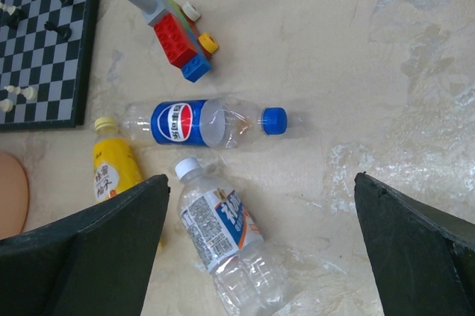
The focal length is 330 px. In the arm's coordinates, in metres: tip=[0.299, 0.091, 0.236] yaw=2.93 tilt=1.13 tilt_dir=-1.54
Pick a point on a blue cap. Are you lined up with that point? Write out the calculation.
Blue cap: at (275, 115)
Spot straight below the gripper: (356, 214)
Error right in the image ≈ -0.066 m
Error up in the image ≈ 0.102 m
Image right, in the arm's axes = (cos(yaw), sin(yaw)) = (cos(2.93), sin(2.93)) = (-0.978, 0.210)
Image up, in the arm's axes = (-sin(yaw), cos(yaw)) = (-0.210, -0.978)
Move = error right × image right + error up × image up = -0.066 × (-0.978, 0.210) + 0.102 × (-0.210, -0.978) = (0.043, -0.114) m
Goal = tip + move = (0.299, 0.091) + (0.043, -0.114) = (0.342, -0.023) m
Length of the move = √(0.043² + (-0.114)²) = 0.122 m
Lined up (within 0.02 m)? 0.122 ≥ 0.02, so no
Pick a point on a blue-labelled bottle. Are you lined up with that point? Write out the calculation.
Blue-labelled bottle: at (222, 122)
Spot straight below the gripper: (356, 214)
Error right in the image ≈ -0.126 m
Error up in the image ≈ 0.101 m
Image right, in the arm's axes = (cos(yaw), sin(yaw)) = (cos(2.93), sin(2.93)) = (-0.978, 0.210)
Image up, in the arm's axes = (-sin(yaw), cos(yaw)) = (-0.210, -0.978)
Move = error right × image right + error up × image up = -0.126 × (-0.978, 0.210) + 0.101 × (-0.210, -0.978) = (0.102, -0.125) m
Goal = tip + move = (0.299, 0.091) + (0.102, -0.125) = (0.401, -0.034) m
Length of the move = √(0.102² + (-0.125)²) = 0.161 m
Lined up (within 0.02 m)? 0.161 ≥ 0.02, so no
